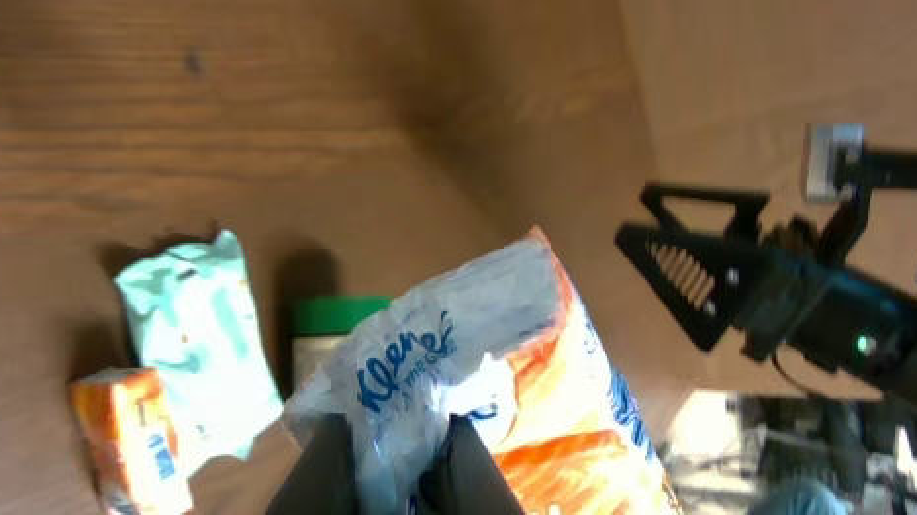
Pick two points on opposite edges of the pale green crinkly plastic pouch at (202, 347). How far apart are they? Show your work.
Physical span ≈ 12.8 cm
Edge pixels: (172, 247), (235, 455)
Span in pixels = √((235 - 172)² + (455 - 247)²) = 217 px
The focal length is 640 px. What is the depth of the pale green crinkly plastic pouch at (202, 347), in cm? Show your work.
Depth = focal length × physical span / span in pixels = 640 × 12.8 / 217 = 37.8 cm
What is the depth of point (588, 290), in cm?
75.7
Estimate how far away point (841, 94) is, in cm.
80.2
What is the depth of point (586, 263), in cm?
76.2
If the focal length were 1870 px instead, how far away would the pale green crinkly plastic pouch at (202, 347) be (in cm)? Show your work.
Depth = focal length × physical span / span in pixels = 1870 × 12.8 / 217 = 110.3 cm
